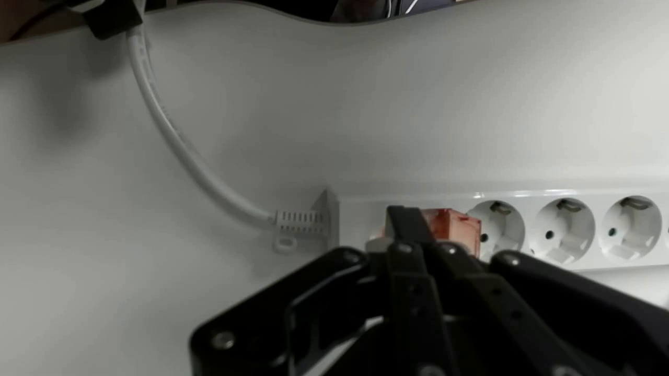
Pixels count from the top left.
camera to the surface at (192, 144) distance pls
[millimetres]
About 214 mm.
which one is more distant the surface at (504, 146) or the surface at (64, 116)
The surface at (504, 146).
Tell me the distance from the viewpoint to the surface at (625, 135). [millimetres]
About 251 mm.
Along the viewing direction, how far away is the surface at (2, 150), in millimetres?
About 201 mm.
